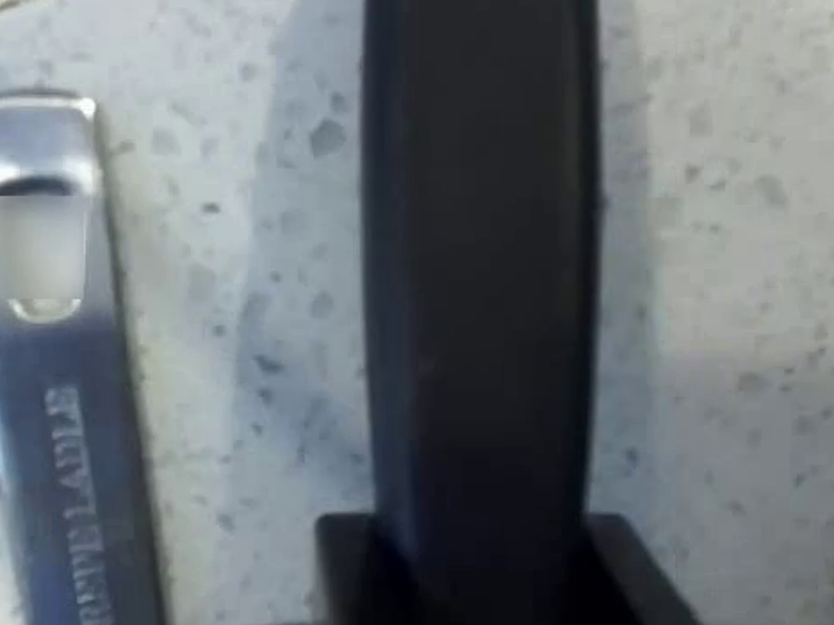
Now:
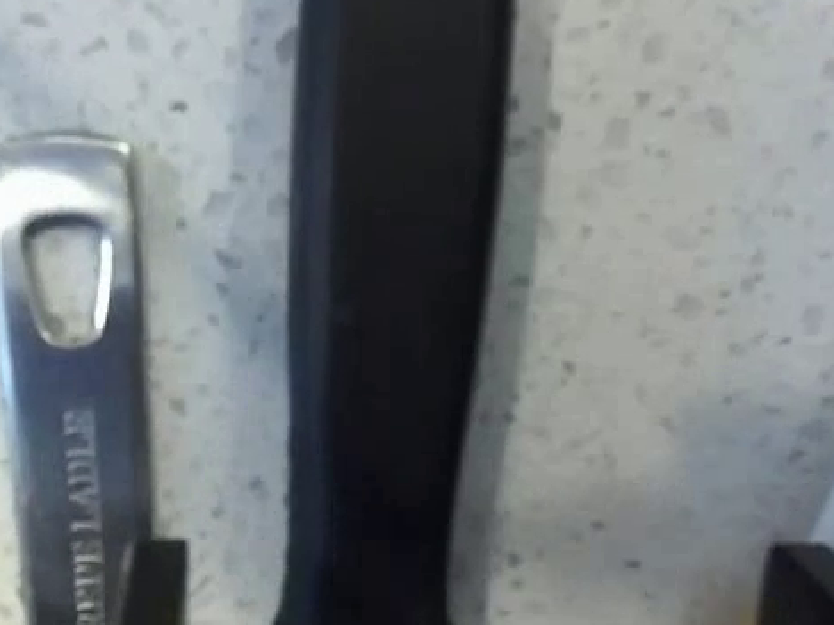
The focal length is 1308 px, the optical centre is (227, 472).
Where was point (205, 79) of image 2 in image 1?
[238, 178]
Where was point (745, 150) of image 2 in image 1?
[801, 220]
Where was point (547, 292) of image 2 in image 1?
[604, 379]
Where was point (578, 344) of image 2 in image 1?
[638, 431]
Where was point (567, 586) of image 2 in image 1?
out of view
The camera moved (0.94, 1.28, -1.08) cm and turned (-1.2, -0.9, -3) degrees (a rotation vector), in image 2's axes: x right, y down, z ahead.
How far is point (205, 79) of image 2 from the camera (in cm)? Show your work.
In image 1: (238, 178)
Lens distortion: small
With the camera's turn undone = (238, 178) rotated by (1.2, 0.9, 3) degrees = (275, 151)
Shift in y = 151 - 79 = 72 px
Pixels from centre = 151 - 472 = -321 px
Depth = (focal length * move down - pixels from centre * move ahead) / shift = (1308 * 1.28 - (-321) * (-1.08)) / 72 = (1674.24 - 346.68) / 72 = 1327.56 / 72 = 18.4 cm
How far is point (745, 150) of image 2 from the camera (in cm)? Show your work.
In image 1: (801, 220)
Lens distortion: small
With the camera's turn undone = (801, 220) rotated by (1.2, 0.9, 3) degrees = (841, 221)
Shift in x = 841 - 745 = 96 px
Pixels from centre = 841 - 227 = 614 px
Depth = (focal length * move right - pixels from centre * move ahead) / shift = (1308 * 0.94 - 614 * (-1.08)) / 96 = (1229.52 - (-663.12)) / 96 = 1892.64 / 96 = 19.7 cm
